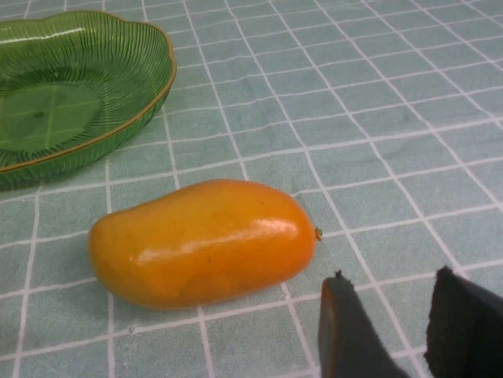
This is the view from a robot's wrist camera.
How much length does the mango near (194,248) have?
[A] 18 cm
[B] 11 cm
[B]
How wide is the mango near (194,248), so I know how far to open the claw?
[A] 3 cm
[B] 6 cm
[B]
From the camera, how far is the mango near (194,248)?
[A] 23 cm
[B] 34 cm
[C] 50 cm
[A]
